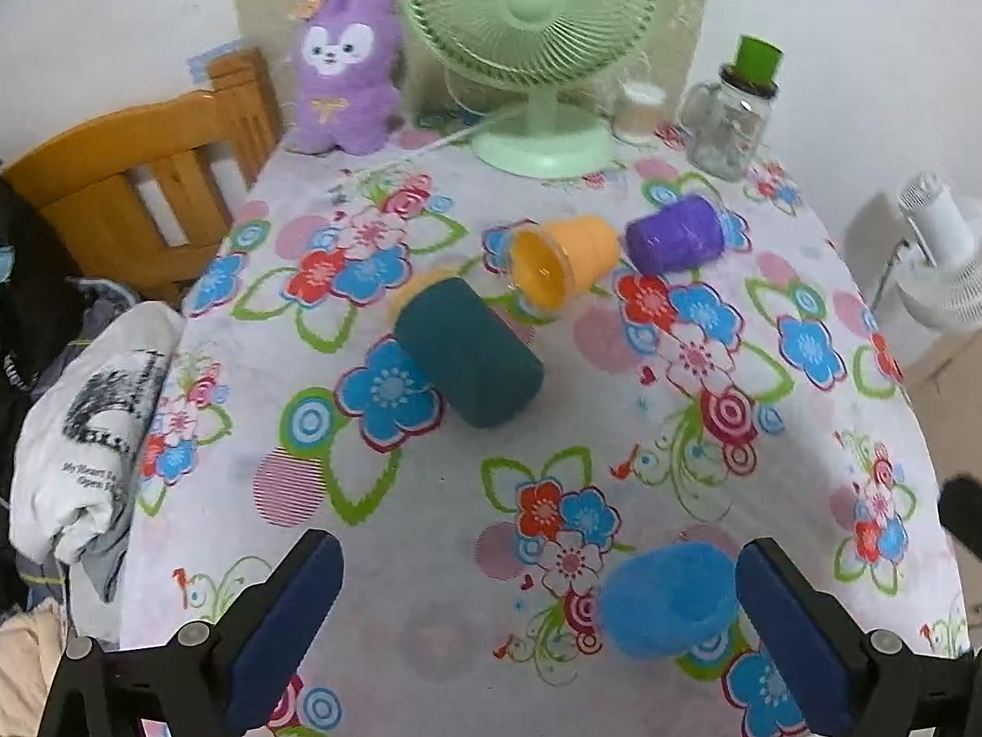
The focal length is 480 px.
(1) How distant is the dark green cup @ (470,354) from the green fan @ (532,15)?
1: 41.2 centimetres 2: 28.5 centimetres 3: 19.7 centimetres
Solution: 2
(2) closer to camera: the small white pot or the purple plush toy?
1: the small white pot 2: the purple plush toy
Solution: 2
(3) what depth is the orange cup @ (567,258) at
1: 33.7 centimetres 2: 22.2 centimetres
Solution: 1
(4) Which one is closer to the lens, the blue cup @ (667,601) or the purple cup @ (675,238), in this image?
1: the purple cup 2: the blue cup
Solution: 2
